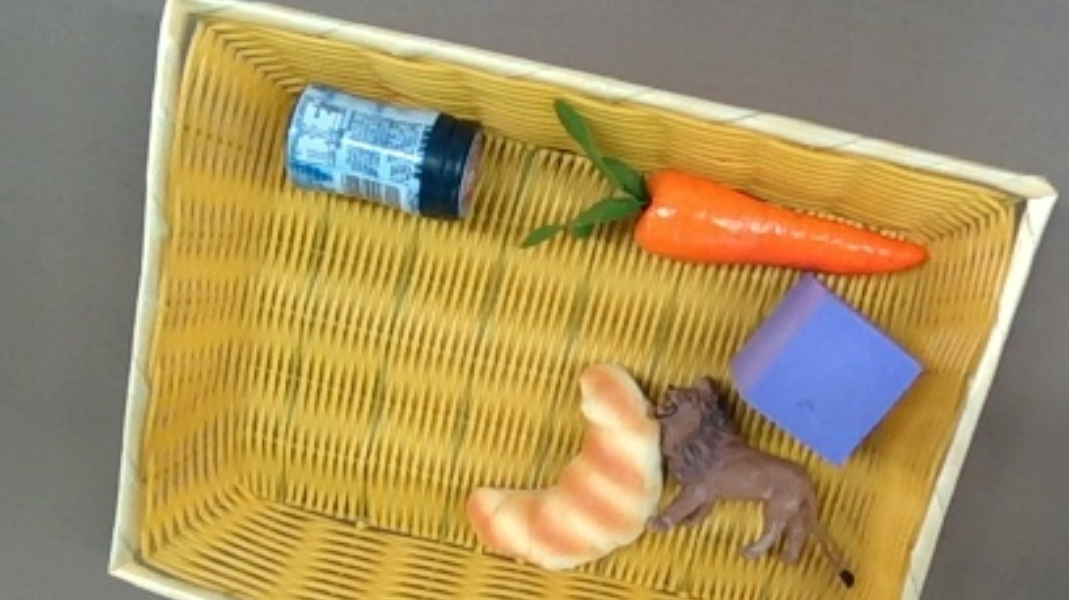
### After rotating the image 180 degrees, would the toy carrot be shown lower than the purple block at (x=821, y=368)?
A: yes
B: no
A

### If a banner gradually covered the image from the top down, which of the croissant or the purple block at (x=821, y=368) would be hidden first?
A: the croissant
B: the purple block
B

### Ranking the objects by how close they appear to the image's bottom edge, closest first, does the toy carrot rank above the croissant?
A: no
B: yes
A

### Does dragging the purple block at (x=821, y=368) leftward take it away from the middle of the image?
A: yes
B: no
B

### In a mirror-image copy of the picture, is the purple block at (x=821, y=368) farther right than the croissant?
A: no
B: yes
A

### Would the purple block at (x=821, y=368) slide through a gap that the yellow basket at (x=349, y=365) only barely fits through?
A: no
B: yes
B

